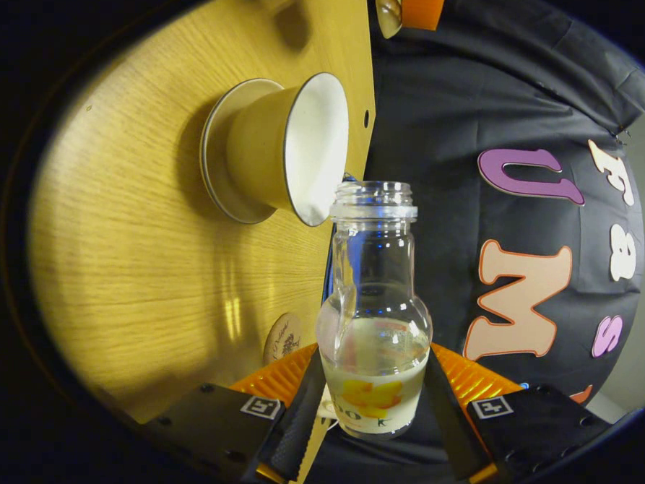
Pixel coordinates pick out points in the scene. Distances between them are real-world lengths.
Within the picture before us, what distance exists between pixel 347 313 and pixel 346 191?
0.058m

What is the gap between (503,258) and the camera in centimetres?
44.6

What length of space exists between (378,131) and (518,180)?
1.495 ft

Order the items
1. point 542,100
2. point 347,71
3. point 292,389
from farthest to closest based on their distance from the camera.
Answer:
point 542,100, point 347,71, point 292,389

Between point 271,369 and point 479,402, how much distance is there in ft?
0.320

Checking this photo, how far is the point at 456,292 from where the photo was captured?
484 mm

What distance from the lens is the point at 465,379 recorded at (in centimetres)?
7.2

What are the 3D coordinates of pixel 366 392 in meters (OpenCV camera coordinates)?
(0.015, 0.079, 0.084)

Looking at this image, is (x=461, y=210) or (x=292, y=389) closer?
(x=292, y=389)

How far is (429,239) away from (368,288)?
504 millimetres

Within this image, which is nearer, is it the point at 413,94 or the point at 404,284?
the point at 404,284

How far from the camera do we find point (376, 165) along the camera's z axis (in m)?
0.613

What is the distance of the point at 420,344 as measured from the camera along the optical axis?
0.087 m

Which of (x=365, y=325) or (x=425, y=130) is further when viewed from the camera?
(x=425, y=130)

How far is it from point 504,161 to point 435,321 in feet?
1.846

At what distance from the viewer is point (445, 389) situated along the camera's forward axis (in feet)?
0.227

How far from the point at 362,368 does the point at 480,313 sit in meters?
0.547

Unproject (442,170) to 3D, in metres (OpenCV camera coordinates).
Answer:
(0.320, -0.228, 0.542)

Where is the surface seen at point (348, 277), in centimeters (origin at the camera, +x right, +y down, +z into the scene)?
(1.1, 1.7, 9.5)

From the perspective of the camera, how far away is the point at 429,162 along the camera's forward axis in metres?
0.558

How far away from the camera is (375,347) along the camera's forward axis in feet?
0.276

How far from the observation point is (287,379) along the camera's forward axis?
91 mm

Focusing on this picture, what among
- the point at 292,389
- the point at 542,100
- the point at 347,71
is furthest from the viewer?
the point at 542,100
